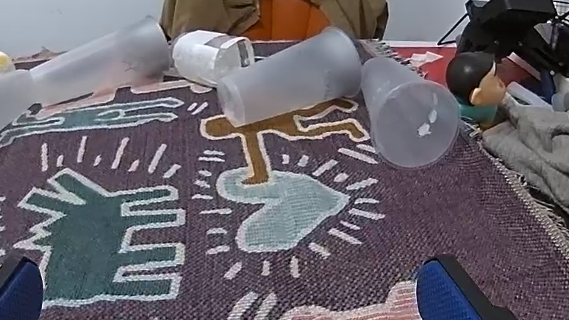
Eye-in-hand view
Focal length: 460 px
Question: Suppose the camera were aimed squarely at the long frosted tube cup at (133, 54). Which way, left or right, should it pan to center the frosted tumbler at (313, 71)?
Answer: right

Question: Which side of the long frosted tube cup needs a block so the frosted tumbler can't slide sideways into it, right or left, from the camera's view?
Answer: right

